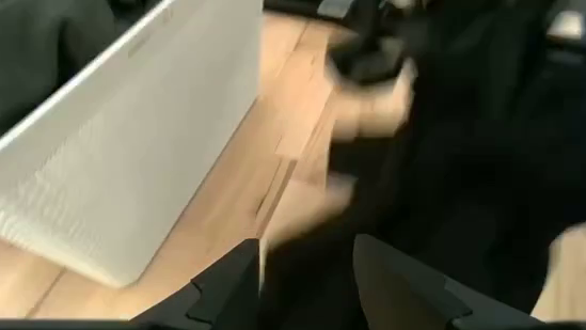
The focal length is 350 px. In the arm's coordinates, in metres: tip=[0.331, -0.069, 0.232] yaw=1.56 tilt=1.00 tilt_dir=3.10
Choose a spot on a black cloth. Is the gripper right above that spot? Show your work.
Black cloth: pixel (9, 53)
Where the gripper would land: below the image
Gap right in the image ≈ -0.182 m
Gap up in the image ≈ 0.154 m
Image right, in the arm's axes = (cos(yaw), sin(yaw)) = (cos(1.56), sin(1.56)) = (0.011, 1.000)
Image up, in the arm's axes = (-sin(yaw), cos(yaw)) = (-1.000, 0.011)
Move = gap right * image right + gap up * image up = -0.182 * (0.011, 1.000) + 0.154 * (-1.000, 0.011) = (-0.156, -0.180) m
Goal = tip + move = (0.331, -0.069) + (-0.156, -0.180) = (0.175, -0.249) m
Distance to move = sqrt((-0.156)^2 + (-0.180)^2) = 0.238 m
Lined up (within 0.02 m)? 0.238 >= 0.02, so no
